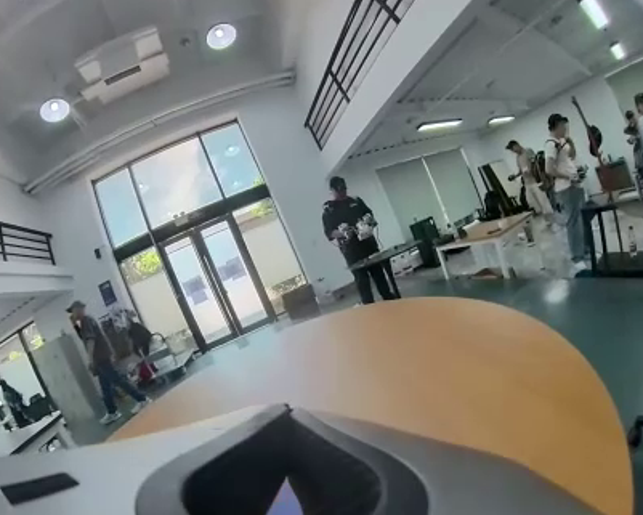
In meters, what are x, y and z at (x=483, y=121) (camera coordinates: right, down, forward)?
(3.762, -3.185, 4.840)

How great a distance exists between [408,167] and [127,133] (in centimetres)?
595.0

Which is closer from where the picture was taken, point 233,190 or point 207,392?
point 207,392

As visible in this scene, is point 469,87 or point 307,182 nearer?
point 469,87

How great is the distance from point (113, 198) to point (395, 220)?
19.600 feet

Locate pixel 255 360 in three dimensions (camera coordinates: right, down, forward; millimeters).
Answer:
(-187, 296, 639)

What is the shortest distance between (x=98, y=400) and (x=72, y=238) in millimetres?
3258

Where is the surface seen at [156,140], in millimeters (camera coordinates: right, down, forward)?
(-3217, -2458, 4008)

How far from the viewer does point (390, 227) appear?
16.990ft

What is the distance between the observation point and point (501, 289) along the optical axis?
2.17m

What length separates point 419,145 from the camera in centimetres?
557.3

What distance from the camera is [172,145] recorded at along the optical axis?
431.7 centimetres

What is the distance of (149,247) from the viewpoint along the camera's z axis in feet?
13.31

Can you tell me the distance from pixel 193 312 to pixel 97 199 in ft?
10.40

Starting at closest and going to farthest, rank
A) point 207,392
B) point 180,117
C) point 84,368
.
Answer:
point 207,392 < point 84,368 < point 180,117

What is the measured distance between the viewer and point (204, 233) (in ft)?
14.39

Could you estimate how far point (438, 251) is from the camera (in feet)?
10.13

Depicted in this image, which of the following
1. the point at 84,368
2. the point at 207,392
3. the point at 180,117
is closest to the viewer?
the point at 207,392

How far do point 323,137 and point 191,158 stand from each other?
8.778ft

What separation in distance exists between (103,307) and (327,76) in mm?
5696

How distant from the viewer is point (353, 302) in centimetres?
391.8

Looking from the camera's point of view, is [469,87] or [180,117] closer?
[469,87]

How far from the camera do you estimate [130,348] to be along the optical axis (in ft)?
10.67
